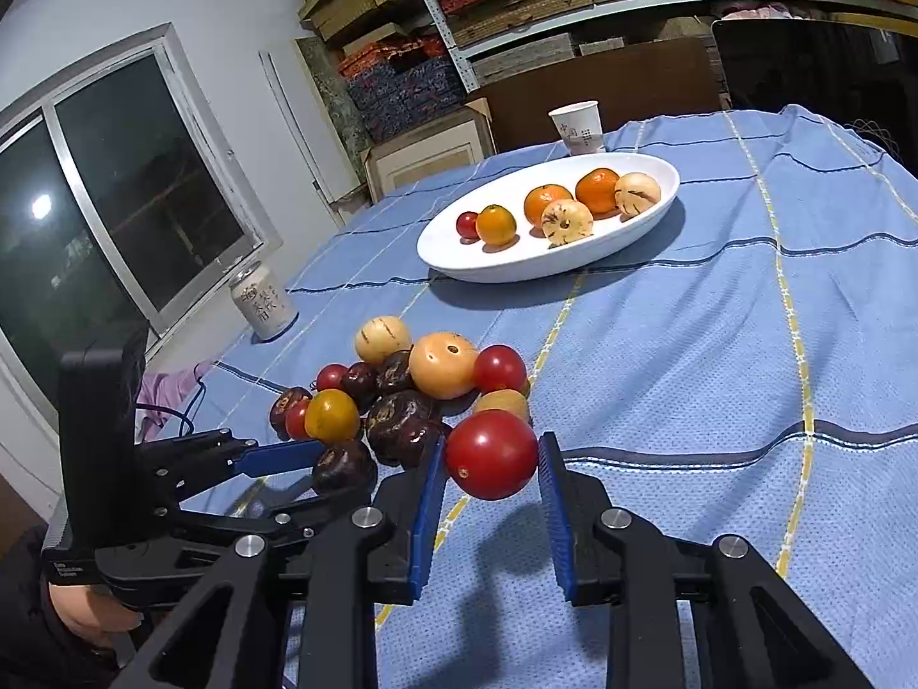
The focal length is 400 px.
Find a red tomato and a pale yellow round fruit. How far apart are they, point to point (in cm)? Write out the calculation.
Red tomato: at (491, 449), depth ≈ 11.2 cm
Pale yellow round fruit: at (381, 337), depth ≈ 26.7 cm
Offset in the image plane ≈ 8.5 cm
Depth offset = 26.7 − 11.2 = 15.5 cm
Straight-line distance = √(offset in the image plane² + depth offset²) = √(8.5² + 15.5²) = 17.7 cm
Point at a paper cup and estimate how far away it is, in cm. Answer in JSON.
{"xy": [577, 123], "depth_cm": 47.1}
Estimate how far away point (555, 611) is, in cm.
12.2
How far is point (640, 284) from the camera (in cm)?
25.5
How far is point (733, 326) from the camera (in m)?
0.190
